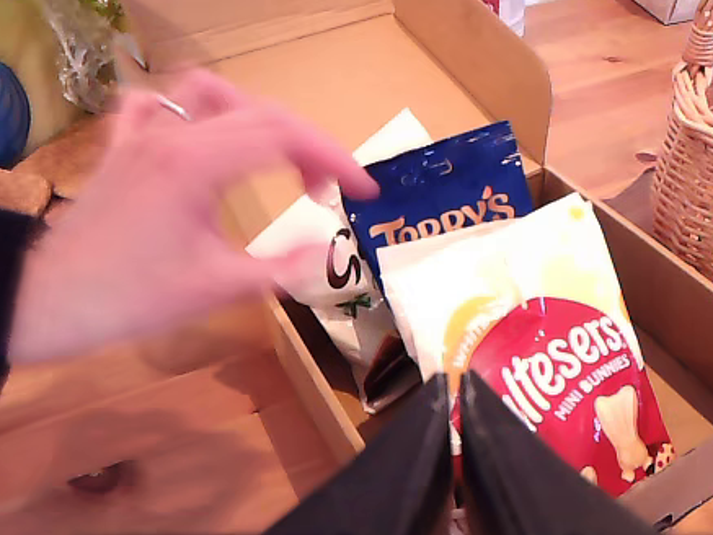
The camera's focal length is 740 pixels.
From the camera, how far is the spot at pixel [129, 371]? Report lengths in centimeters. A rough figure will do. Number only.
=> 48
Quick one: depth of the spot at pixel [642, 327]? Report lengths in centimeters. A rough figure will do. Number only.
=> 43
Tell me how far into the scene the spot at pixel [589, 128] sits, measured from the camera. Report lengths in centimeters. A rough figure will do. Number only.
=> 61
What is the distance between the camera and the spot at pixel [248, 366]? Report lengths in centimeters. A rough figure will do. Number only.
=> 46
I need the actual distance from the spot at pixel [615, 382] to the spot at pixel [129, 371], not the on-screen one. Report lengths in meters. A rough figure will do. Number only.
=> 0.30
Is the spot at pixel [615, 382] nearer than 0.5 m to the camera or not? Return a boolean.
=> true
